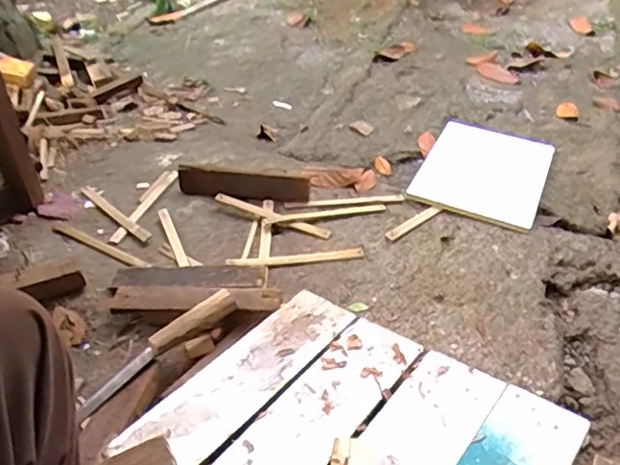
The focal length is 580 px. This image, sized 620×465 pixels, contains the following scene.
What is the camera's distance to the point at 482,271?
1.200 meters

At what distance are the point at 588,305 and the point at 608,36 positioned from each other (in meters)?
1.593

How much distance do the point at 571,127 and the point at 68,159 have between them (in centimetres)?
142.8

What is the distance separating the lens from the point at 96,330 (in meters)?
1.087

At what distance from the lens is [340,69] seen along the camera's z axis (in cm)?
203.4

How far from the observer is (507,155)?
1.543 metres

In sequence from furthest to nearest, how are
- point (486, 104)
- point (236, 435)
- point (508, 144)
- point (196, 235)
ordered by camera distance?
1. point (486, 104)
2. point (508, 144)
3. point (196, 235)
4. point (236, 435)

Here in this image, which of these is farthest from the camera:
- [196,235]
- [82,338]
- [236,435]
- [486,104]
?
[486,104]

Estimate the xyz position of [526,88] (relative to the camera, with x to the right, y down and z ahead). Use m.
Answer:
(0.716, -0.475, 1.911)

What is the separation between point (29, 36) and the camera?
2051mm

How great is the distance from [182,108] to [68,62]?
1.503 feet

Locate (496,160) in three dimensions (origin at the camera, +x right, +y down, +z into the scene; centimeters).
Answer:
(49.0, -18.8, 151.4)

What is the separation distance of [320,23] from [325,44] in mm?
267

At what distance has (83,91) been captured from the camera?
1.898m

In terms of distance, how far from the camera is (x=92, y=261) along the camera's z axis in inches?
48.14

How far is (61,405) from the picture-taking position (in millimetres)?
410

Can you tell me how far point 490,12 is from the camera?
8.453ft

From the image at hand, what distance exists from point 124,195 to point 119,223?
159 millimetres

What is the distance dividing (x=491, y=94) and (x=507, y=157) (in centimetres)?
42.7

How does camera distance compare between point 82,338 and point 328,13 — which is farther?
point 328,13

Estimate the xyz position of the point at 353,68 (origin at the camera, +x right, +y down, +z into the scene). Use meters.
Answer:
(0.153, -0.575, 2.028)

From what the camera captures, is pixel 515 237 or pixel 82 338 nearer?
pixel 82 338
